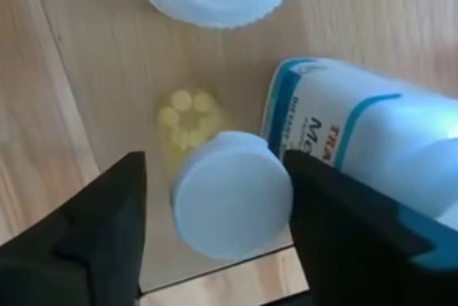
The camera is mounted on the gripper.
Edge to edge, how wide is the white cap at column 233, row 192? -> 25 mm
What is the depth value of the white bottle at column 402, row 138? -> 89 mm
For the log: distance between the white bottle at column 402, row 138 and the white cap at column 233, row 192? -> 36 mm
